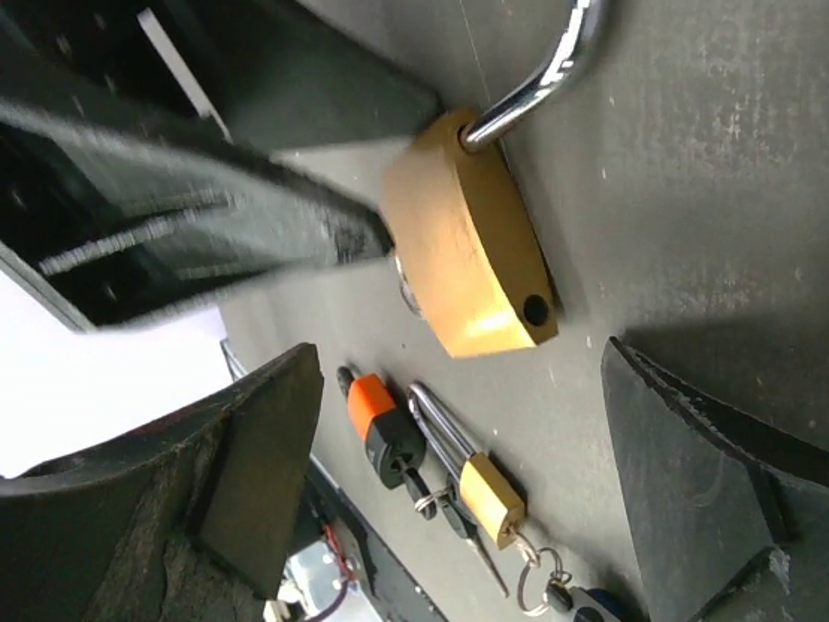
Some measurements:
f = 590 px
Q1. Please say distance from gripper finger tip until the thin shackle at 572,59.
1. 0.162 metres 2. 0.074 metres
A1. 2

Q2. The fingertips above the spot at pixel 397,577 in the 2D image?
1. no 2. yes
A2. 2

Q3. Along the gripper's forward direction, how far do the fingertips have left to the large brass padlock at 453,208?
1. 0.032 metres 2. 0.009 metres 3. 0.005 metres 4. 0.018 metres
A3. 1

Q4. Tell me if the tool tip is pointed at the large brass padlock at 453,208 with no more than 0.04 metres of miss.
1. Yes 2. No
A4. 1

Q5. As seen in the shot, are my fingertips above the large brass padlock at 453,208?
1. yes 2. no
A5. 2

